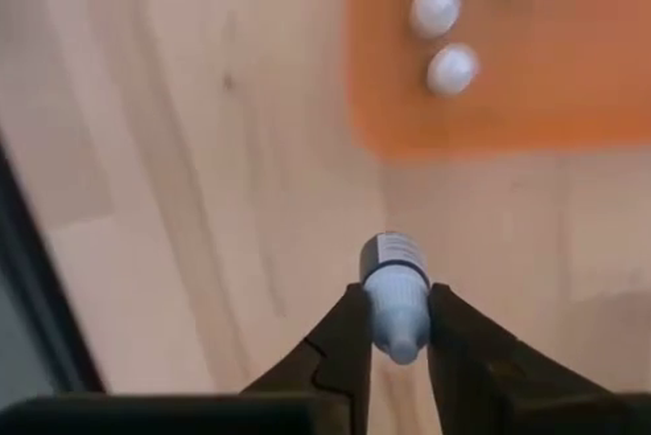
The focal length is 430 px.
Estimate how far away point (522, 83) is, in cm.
20.3
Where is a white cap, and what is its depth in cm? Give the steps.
Pixel: (453, 65)
Edges: (436, 54), (467, 85)
Size in pixels = √((467 − 436)² + (85 − 54)²) = 44 px
True size ≈ 1.8 cm
Depth = focal length × true size / size in pixels = 430 × 1.8 / 44 = 17.6 cm
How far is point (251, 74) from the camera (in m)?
0.203
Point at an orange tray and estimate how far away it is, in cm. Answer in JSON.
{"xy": [609, 72], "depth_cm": 20.1}
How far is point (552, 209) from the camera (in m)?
0.222
